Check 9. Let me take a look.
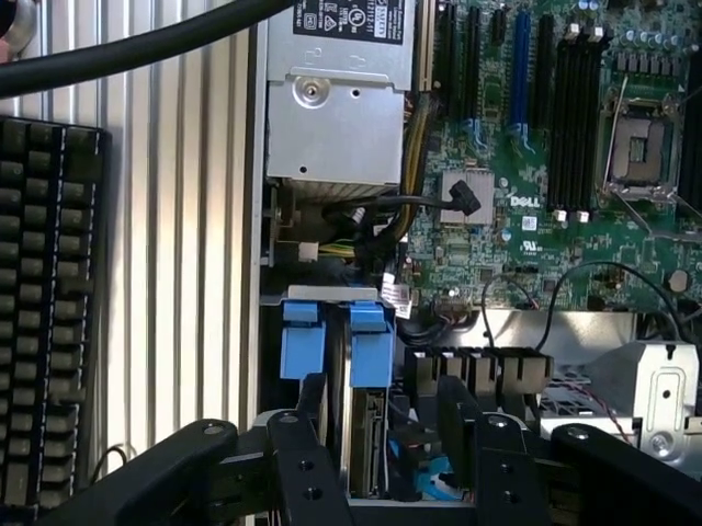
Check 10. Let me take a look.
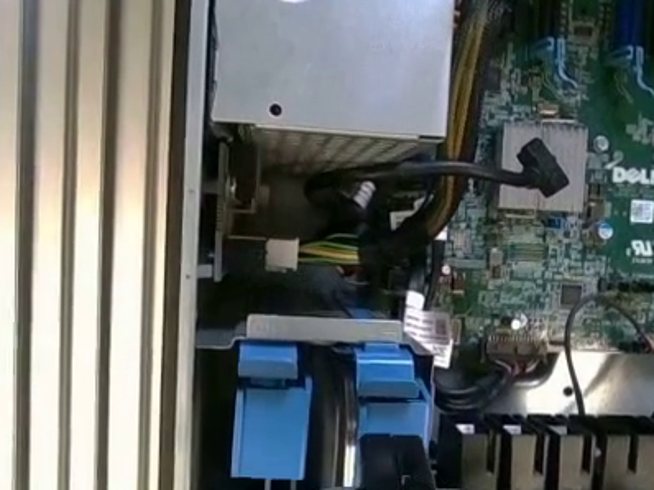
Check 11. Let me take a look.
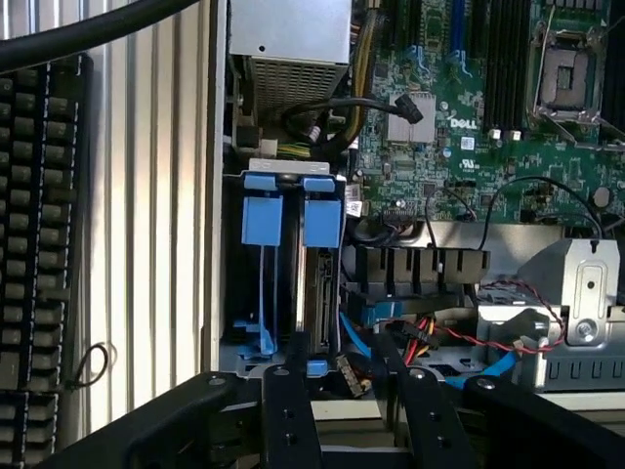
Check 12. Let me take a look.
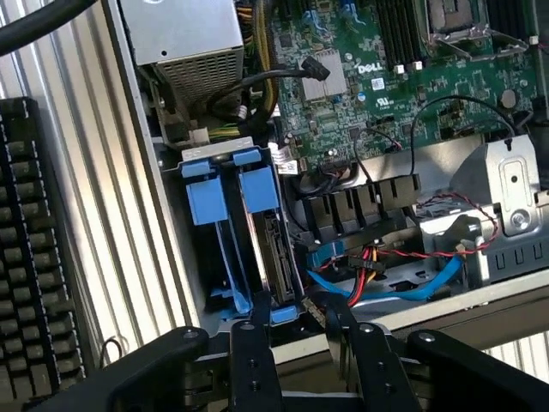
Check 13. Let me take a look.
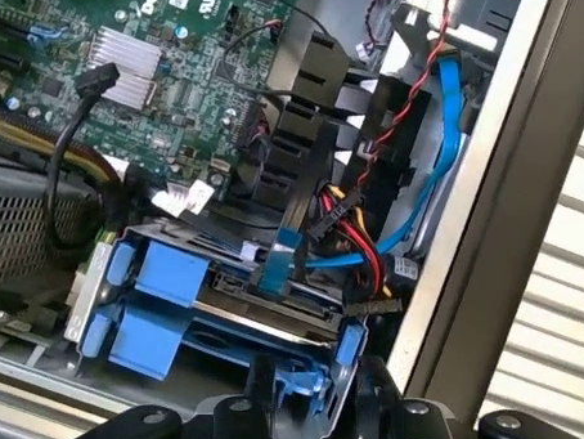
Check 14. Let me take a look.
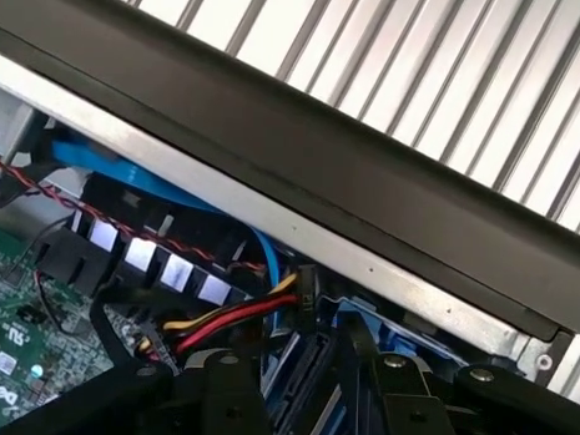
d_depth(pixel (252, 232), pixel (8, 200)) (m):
0.04
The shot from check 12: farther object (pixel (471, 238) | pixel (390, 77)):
pixel (390, 77)
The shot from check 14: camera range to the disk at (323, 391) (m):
0.18
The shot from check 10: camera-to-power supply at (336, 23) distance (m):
0.17
